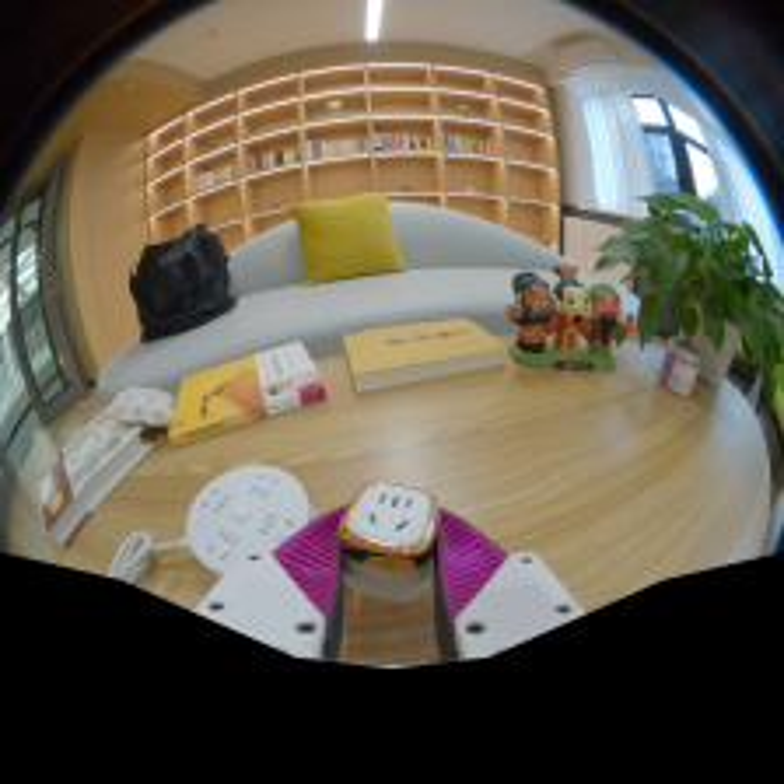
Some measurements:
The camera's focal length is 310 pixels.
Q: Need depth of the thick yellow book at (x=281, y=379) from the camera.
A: 0.36 metres
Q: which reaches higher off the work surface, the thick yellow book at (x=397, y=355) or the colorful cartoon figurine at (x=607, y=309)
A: The colorful cartoon figurine
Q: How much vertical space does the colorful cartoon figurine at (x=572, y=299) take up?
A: 0.13 metres
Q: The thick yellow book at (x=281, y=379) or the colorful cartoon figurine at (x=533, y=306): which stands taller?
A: The colorful cartoon figurine
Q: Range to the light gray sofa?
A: 1.23 metres
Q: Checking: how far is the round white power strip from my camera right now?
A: 0.19 metres
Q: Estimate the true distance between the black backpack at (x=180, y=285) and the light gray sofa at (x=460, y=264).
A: 1.09 metres
